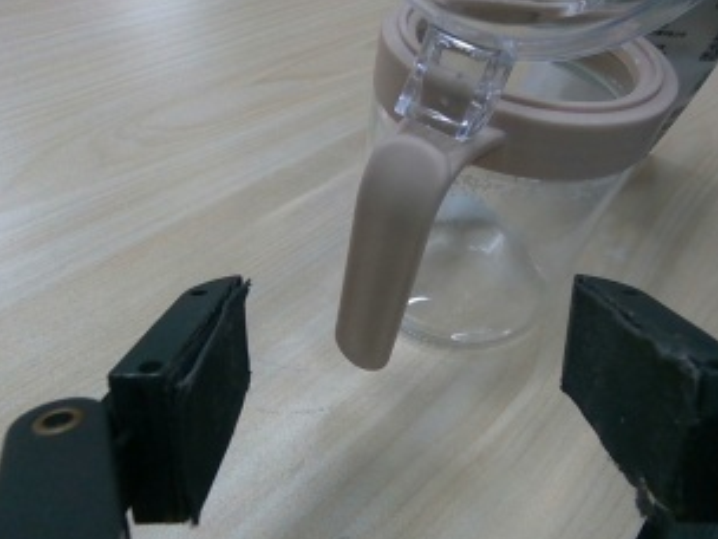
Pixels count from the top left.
Prompt: Work out how far point (709, 157) is from the camera's viewpoint.
Response: about 28.6 cm

Prompt: What's the camera's distance to point (504, 325)?
Response: about 17.5 cm

Prompt: please estimate depth for point (242, 107)
Response: about 27.2 cm

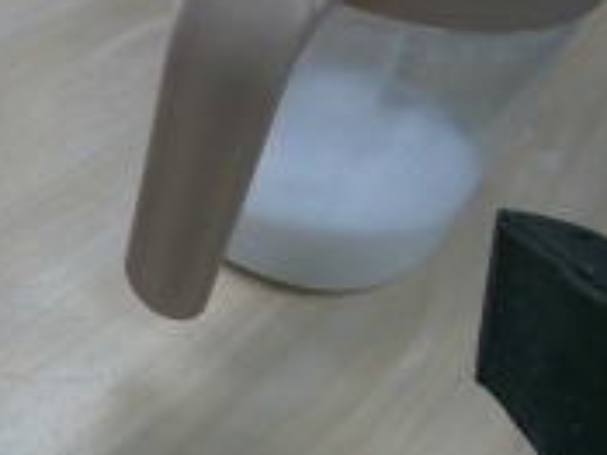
Prompt: Work out how far point (435, 331) is from the camera's viewpoint.
Response: about 18.4 cm

Prompt: What's the camera's distance to point (43, 15)?
Response: about 22.2 cm

Prompt: please estimate depth for point (504, 189)
Response: about 22.3 cm

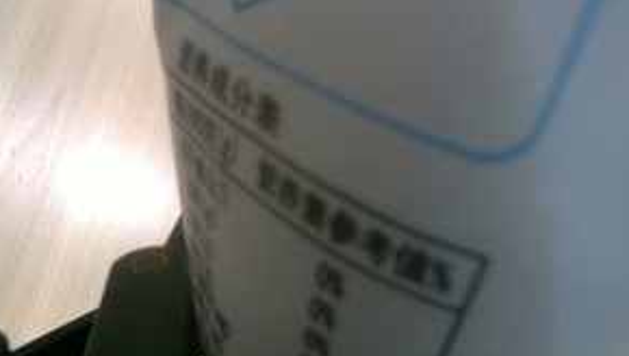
Prompt: Work out how far point (131, 233) is from the camera's viewpoint.
Response: about 31.6 cm

Prompt: What's the camera's distance to point (31, 222)?
Response: about 19.8 cm

Prompt: please estimate depth for point (72, 24)
Response: about 19.3 cm

